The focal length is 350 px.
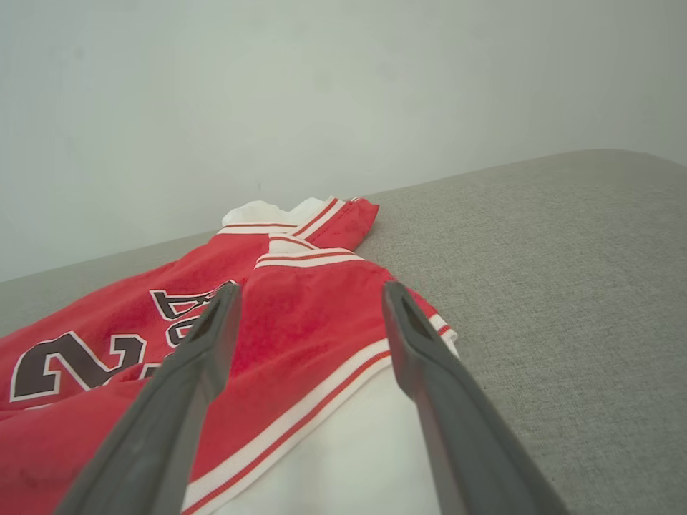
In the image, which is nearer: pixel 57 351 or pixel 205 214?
pixel 57 351

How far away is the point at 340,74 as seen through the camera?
0.515 m

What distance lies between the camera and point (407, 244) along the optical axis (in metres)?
0.291

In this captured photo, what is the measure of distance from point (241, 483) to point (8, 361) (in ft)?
0.638

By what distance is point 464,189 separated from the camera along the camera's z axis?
379mm

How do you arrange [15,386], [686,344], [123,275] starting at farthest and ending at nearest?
1. [123,275]
2. [15,386]
3. [686,344]

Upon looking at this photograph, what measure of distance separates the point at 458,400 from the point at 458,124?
1.827 feet

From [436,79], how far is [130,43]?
0.434 m

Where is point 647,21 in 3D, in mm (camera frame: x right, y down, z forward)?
(422, -328, 499)

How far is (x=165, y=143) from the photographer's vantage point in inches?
21.52

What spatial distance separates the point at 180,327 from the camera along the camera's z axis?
24.1cm

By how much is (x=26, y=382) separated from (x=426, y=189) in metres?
0.389

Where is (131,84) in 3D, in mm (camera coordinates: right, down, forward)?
(-310, -255, 505)

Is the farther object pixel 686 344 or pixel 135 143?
pixel 135 143

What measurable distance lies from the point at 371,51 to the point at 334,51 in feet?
0.170

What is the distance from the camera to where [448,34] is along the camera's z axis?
50.0cm

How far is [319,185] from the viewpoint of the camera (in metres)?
0.587

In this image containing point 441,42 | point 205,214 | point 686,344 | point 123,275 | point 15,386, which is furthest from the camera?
point 205,214

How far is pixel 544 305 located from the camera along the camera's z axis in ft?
0.679

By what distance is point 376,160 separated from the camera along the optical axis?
1.878 ft

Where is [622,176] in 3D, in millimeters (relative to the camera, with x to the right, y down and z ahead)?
(264, -77, 341)

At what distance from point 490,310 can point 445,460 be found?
164 mm

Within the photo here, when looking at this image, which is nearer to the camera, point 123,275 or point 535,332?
point 535,332
